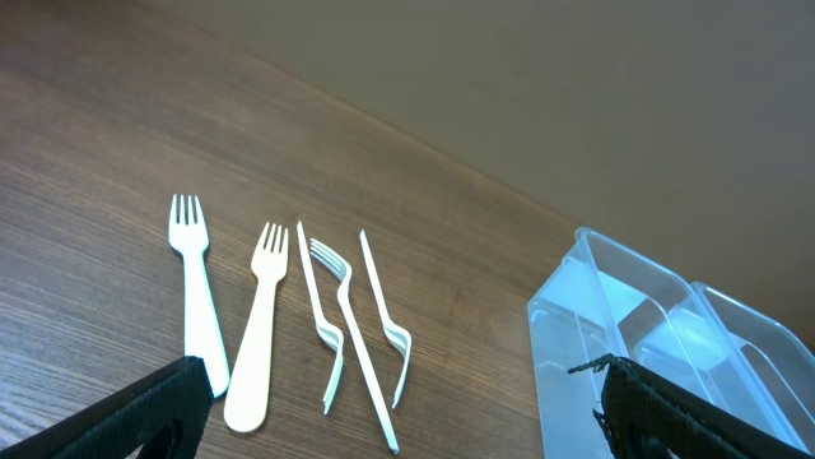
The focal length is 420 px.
Input: Sorting detections by x descending, would the utensil at 247,397 come before or after an object sitting exactly at the image centre?
Output: after
Input: To slide the utensil at 247,397 toward the centre of the photo, which side of it should I push, left or right?
Output: left
